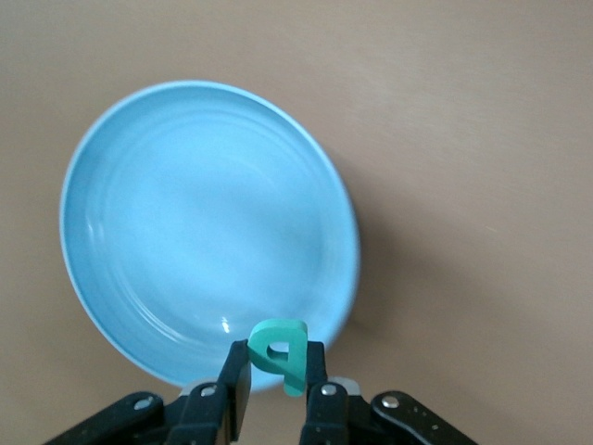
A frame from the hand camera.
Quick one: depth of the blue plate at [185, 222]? 24.2 centimeters
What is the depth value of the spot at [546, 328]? 21.5 centimeters
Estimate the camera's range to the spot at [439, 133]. 20.6 centimeters
